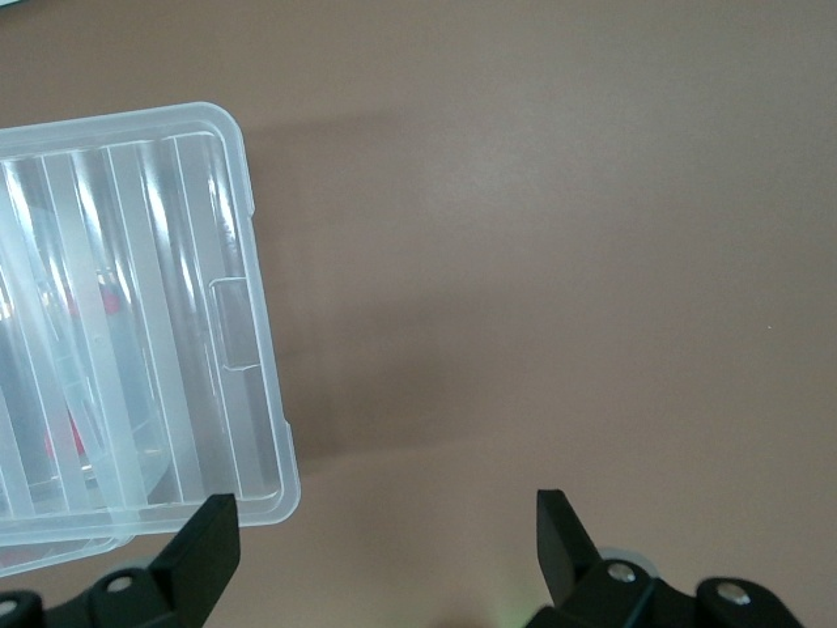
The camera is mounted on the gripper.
How far forward is the lid at (140,406), measured from the fingertips along where the gripper points? In centimetres, please.
33.6 centimetres

Does reaching the lid at (140,406) mean moving the hand left or right?
left

